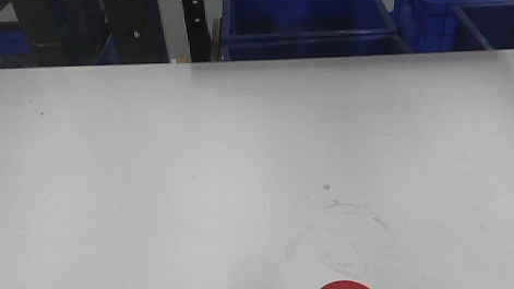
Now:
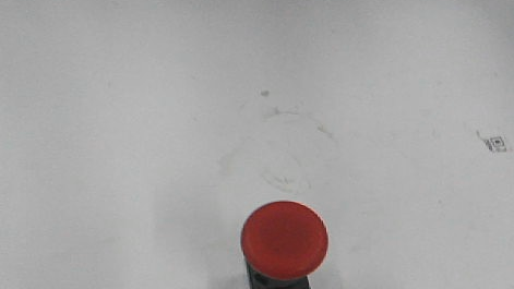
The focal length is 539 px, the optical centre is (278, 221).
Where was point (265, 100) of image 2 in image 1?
[327, 194]
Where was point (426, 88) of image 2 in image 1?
[473, 186]
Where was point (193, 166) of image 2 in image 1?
[263, 249]
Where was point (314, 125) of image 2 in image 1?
[371, 216]
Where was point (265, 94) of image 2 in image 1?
[327, 187]
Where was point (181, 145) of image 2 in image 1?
[253, 231]
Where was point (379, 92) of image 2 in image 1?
[430, 188]
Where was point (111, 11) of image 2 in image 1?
[197, 118]
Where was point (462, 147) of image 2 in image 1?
[509, 239]
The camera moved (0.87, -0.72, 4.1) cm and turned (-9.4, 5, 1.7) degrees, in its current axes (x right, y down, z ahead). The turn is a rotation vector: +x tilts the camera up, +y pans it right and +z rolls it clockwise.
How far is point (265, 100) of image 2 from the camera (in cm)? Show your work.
In image 1: (327, 194)
Lens distortion: small
Corrected for the turn = (327, 194) rotated by (9.4, -5, -1.7) degrees = (278, 103)
Shift in x = 278 - 265 = 13 px
Pixels from centre = 278 - 278 = 0 px
Depth = (focal length · move right - pixels from centre · move ahead) / shift = (539 · 0.87 - 0 · 4.1) / 13 = (468.93 - 0) / 13 = 468.93 / 13 = 36.1 cm
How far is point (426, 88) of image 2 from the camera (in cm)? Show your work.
In image 1: (473, 186)
Lens distortion: small
Corrected for the turn = (473, 186) rotated by (9.4, -5, -1.7) degrees = (423, 92)
Shift in y = 92 - 88 = 4 px, too small to triangulate
Depth by eye ≈ 38.5 cm
